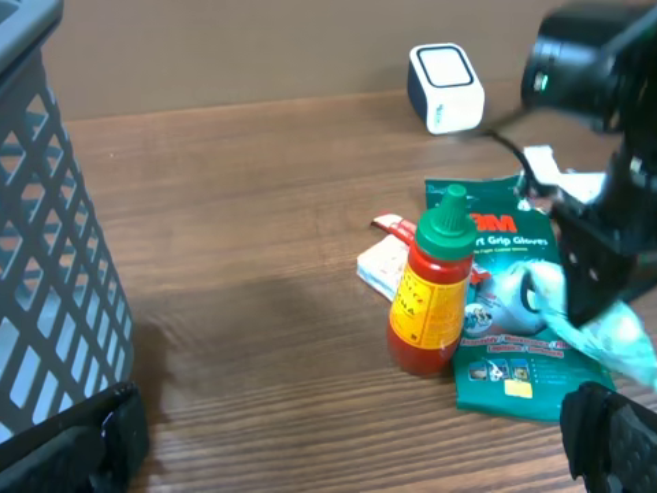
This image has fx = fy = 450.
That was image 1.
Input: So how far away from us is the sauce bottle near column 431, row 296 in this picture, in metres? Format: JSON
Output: {"result_m": 0.311}
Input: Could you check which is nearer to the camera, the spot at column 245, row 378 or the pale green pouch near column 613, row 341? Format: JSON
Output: {"result": "pale green pouch near column 613, row 341"}
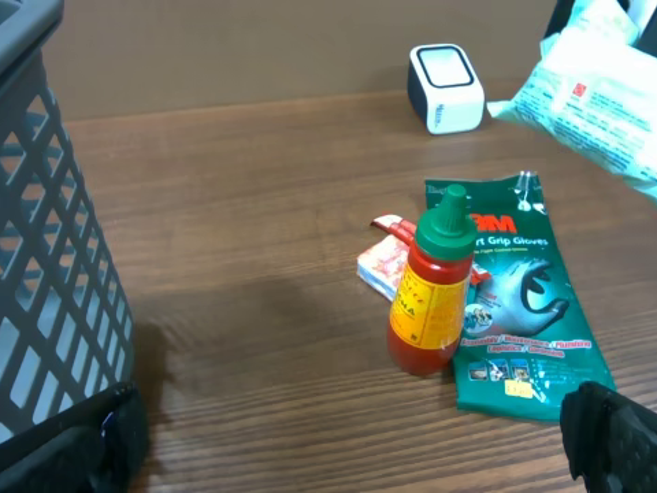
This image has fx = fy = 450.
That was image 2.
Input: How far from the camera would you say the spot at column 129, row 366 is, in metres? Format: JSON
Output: {"result_m": 0.367}
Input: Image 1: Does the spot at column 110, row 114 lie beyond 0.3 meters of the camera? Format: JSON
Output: {"result": true}
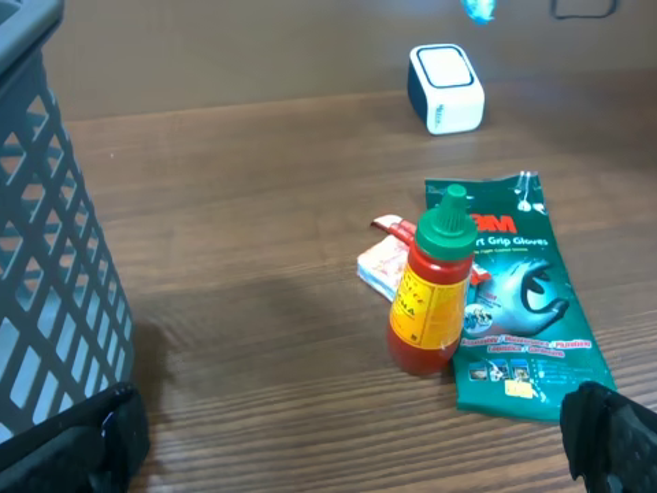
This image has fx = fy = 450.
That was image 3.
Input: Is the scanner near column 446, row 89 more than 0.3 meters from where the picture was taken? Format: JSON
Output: {"result": true}
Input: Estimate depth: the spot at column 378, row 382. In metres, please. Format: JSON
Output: {"result_m": 0.376}
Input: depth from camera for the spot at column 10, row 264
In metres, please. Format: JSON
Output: {"result_m": 0.211}
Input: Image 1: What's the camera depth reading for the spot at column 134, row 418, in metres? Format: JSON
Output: {"result_m": 0.095}
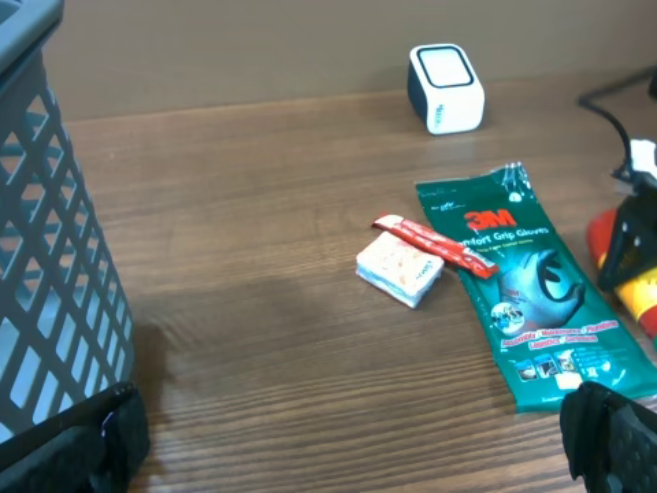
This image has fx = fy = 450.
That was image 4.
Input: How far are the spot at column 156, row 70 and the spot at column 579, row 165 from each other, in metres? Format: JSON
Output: {"result_m": 0.625}
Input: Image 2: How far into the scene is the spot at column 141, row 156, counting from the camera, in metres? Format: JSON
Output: {"result_m": 0.628}
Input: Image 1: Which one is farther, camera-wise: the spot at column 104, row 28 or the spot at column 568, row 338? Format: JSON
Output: {"result": "spot at column 104, row 28"}
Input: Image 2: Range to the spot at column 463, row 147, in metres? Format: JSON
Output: {"result_m": 0.625}
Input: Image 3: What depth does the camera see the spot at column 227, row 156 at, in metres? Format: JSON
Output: {"result_m": 0.623}
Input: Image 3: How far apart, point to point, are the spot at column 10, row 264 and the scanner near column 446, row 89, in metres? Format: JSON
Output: {"result_m": 0.564}
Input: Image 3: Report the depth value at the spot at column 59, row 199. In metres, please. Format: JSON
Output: {"result_m": 0.266}
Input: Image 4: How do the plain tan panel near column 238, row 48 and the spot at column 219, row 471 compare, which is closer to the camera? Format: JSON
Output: {"result": "spot at column 219, row 471"}
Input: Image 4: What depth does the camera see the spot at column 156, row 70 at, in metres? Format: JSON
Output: {"result_m": 0.675}
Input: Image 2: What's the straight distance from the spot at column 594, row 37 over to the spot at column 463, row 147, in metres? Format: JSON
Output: {"result_m": 0.433}
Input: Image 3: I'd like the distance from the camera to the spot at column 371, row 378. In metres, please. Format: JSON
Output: {"result_m": 0.379}
